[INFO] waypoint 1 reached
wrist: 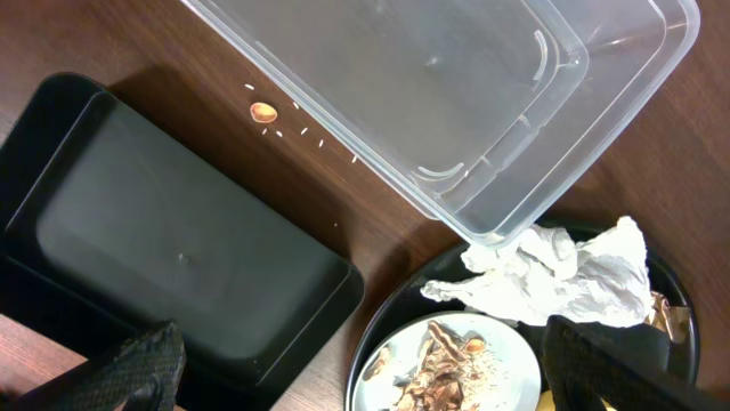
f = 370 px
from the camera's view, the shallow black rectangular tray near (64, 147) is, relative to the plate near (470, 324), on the left.
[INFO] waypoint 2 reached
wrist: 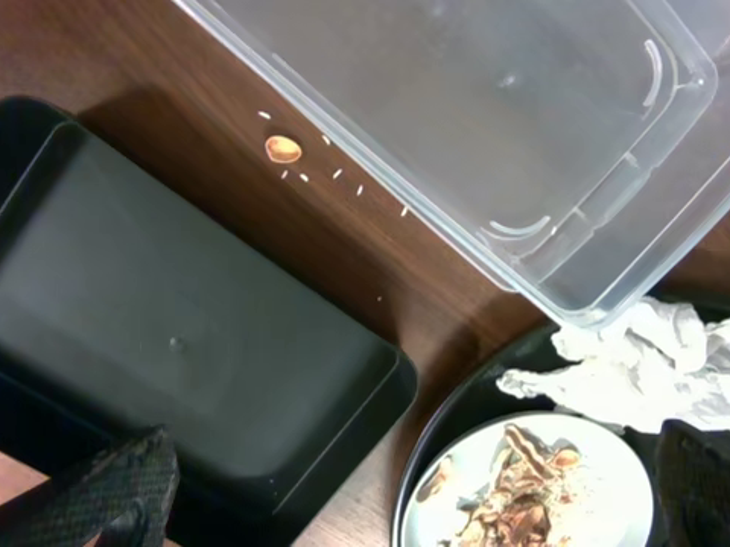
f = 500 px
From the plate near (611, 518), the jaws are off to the left as seen in the photo.
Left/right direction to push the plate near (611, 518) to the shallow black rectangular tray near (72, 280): left.
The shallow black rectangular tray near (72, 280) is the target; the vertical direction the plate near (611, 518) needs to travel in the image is up.
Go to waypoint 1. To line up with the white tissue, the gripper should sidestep right.
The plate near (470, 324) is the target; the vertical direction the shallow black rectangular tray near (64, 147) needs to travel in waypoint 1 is down.
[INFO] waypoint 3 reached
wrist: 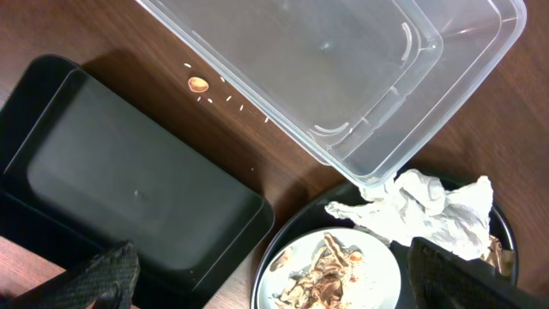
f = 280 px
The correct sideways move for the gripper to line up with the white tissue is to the right.
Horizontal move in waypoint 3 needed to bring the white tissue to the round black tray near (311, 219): left.
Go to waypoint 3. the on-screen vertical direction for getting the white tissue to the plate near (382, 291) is down
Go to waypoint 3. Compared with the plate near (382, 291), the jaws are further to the left in the image.
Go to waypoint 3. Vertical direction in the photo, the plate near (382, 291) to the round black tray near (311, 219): up.
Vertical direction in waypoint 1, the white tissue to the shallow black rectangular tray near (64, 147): up.
